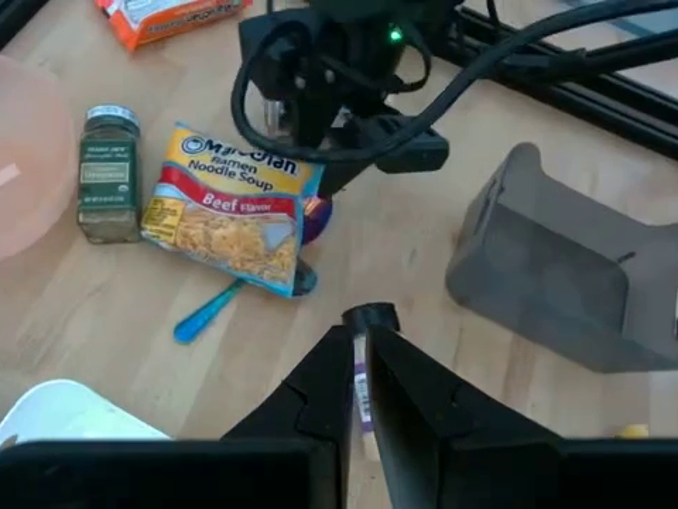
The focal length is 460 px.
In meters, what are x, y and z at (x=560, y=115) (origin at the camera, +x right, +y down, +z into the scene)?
(0.256, -0.162, 0.546)

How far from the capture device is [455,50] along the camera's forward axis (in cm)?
52.4

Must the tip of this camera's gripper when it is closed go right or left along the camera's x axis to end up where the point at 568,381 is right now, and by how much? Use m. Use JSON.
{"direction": "right", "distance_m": 0.199}

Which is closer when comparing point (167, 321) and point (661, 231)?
point (167, 321)

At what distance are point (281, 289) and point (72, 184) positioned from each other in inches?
6.87

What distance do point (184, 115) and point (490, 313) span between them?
33.4 cm

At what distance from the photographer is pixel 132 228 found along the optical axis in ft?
1.140

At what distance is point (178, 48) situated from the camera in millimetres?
454

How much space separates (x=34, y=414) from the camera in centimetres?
25.1

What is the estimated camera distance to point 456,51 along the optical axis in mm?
524

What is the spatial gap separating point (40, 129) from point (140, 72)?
0.390 feet

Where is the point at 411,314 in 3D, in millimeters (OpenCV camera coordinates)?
(63, 53, 403)

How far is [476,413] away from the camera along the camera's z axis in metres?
0.064

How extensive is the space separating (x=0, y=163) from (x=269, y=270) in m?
0.246

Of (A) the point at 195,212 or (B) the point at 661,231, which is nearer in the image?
(A) the point at 195,212

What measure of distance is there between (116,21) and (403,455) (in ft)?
1.624

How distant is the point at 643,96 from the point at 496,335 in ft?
1.224

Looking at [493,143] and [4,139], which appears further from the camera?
[493,143]

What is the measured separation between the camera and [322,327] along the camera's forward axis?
379 mm

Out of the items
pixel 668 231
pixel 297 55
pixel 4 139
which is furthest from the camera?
pixel 668 231

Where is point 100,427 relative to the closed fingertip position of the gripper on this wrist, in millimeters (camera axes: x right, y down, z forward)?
(-153, 88, 165)

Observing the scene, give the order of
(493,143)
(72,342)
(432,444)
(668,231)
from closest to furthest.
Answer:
1. (432,444)
2. (72,342)
3. (668,231)
4. (493,143)

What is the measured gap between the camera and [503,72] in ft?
1.737

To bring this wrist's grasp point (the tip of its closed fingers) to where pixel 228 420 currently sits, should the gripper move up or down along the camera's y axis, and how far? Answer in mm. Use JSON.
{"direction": "down", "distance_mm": 103}

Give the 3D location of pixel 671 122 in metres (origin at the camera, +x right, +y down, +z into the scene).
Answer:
(0.400, -0.159, 0.572)

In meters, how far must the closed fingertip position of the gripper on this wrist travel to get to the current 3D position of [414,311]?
0.303

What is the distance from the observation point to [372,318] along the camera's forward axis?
34.7 cm
